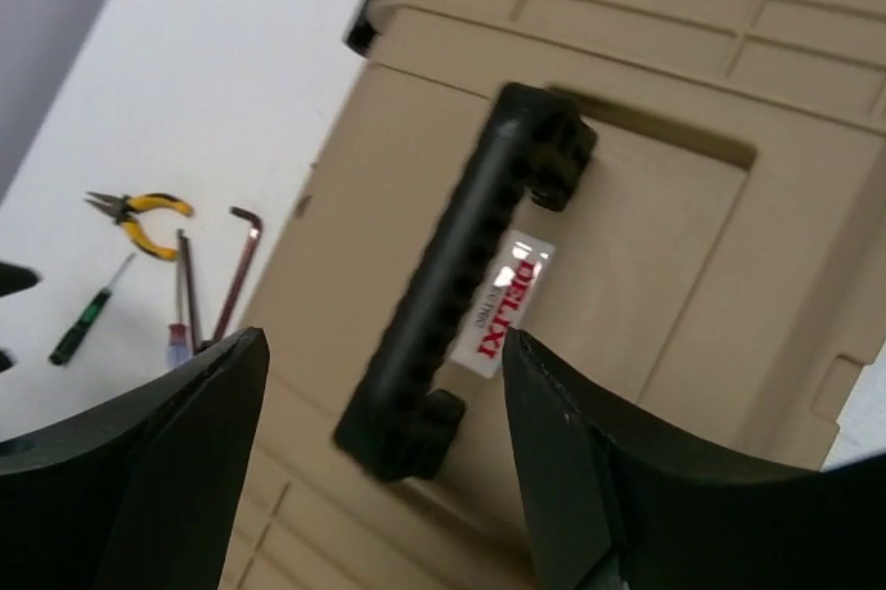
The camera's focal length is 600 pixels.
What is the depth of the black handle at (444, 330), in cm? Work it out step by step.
Physical size ~ 14.1 cm
Opposite edges: (374, 475), (560, 92)
Apparent size = sqrt((560 - 374)**2 + (475 - 92)**2) = 426 px
Depth = focal length * physical size / apparent size = 600 * 14.1 / 426 = 19.9 cm
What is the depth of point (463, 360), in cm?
24.3
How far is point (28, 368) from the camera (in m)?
0.669
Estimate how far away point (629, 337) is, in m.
0.224
